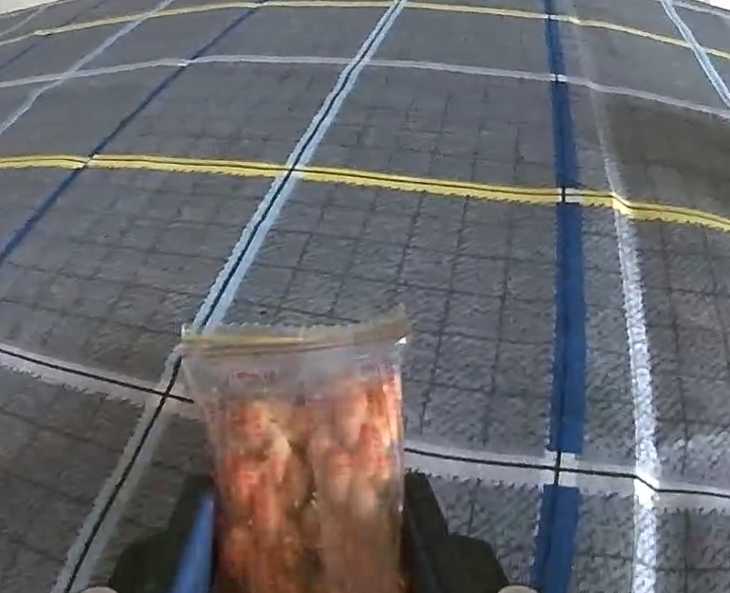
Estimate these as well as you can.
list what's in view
filled plastic bag, checked cloth, dark gripper fingers

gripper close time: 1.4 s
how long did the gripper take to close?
The gripper took 1.4 s to close.

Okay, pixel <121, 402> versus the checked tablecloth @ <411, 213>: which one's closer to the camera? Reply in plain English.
Pixel <121, 402> is closer.

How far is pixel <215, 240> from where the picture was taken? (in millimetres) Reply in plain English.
Roughly 196 mm.

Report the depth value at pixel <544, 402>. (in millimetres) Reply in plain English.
I'd estimate 142 mm.

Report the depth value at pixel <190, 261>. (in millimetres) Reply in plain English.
Approximately 189 mm.

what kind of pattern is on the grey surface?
It has a checked pattern of yellow, blue and white stripes over a fine dark grid.

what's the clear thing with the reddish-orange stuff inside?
a clear zip-top plastic bag

